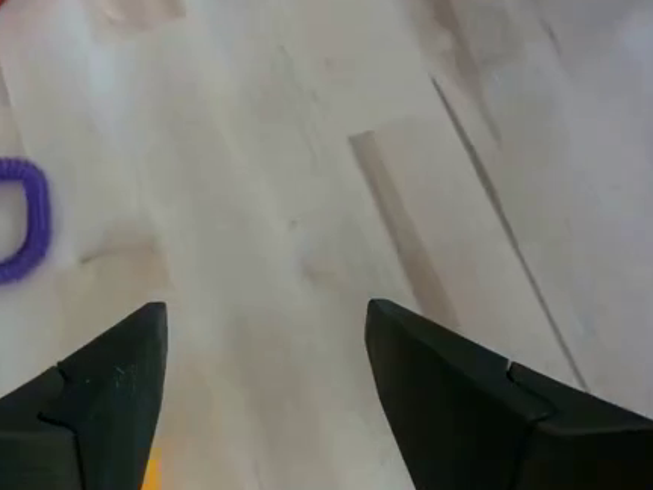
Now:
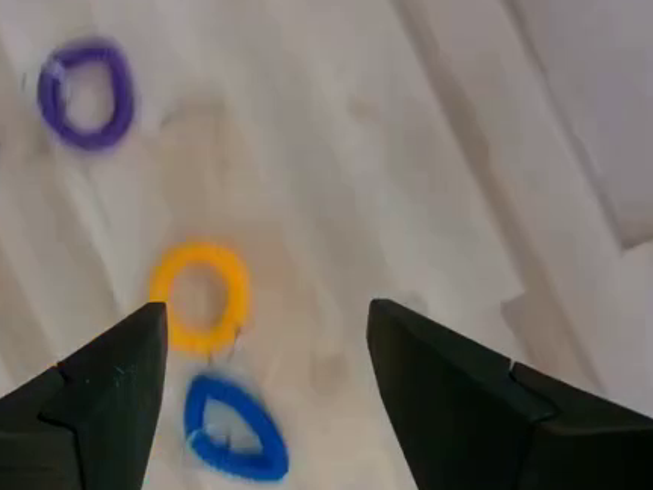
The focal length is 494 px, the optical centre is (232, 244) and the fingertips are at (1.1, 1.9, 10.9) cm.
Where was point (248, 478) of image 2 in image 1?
out of view
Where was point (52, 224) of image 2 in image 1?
out of view
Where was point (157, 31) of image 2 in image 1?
[91, 160]
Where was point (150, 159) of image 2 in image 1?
[59, 296]
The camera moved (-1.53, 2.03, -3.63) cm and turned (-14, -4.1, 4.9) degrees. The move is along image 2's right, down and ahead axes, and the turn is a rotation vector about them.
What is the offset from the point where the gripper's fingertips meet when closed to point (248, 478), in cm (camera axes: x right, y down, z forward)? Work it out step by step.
Same point in image 1: out of view, so can't triangulate
Estimated depth ≈ 23.0 cm
Right of the camera = (x - centre x) * depth / focal length = (248 - 232) * 23.0 / 494 = 0.7 cm
Down from the camera = (y - centre y) * depth / focal length = (478 - 244) * 23.0 / 494 = 10.9 cm
Offset = (right, down, depth) - fingertips = (0.7, 10.9, 23.0) - (1.1, 1.9, 10.9) = (-0.4, 9.0, 12.1) cm
Between the fingers? no
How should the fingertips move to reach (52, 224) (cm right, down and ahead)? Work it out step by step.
Same point in image 1: out of view, so can't triangulate
Estimated depth ≈ 24.7 cm
Right of the camera = (x - centre x) * depth / focal length = (52 - 232) * 24.7 / 494 = -9.0 cm
Down from the camera = (y - centre y) * depth / focal length = (224 - 244) * 24.7 / 494 = -1.0 cm
Offset = (right, down, depth) - fingertips = (-9.0, -1.0, 24.7) - (1.1, 1.9, 10.9) = (-10.1, -2.9, 13.8) cm
Between the fingers? no
